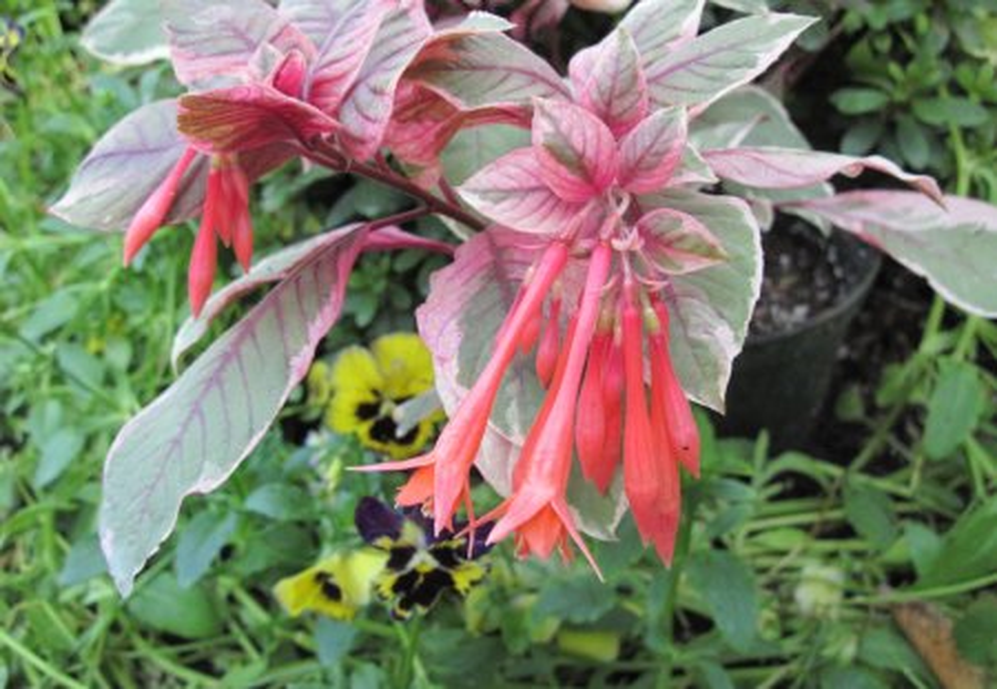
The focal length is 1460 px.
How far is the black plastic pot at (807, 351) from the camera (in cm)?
47.1
